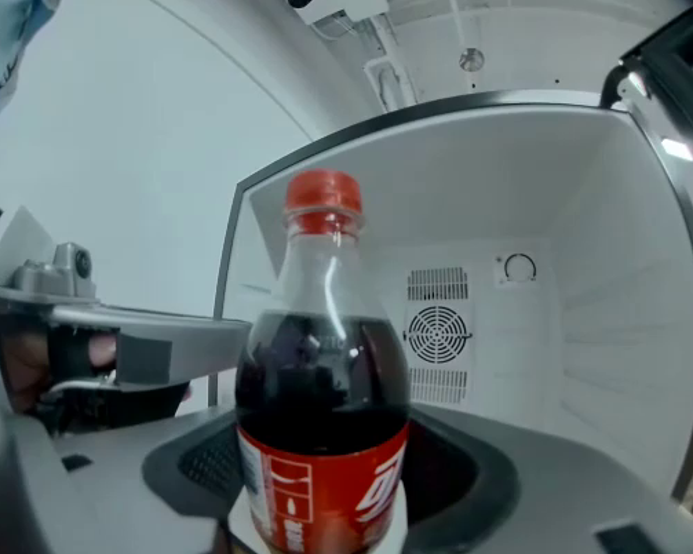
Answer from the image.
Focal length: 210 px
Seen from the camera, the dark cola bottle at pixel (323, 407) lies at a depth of 5.1 centimeters.
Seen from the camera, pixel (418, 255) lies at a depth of 32.3 centimeters.
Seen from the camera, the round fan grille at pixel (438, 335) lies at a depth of 28.1 centimeters.
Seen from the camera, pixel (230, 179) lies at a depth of 63.7 centimeters.
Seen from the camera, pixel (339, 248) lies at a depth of 7.3 centimeters.
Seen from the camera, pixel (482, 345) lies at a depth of 25.2 centimeters.
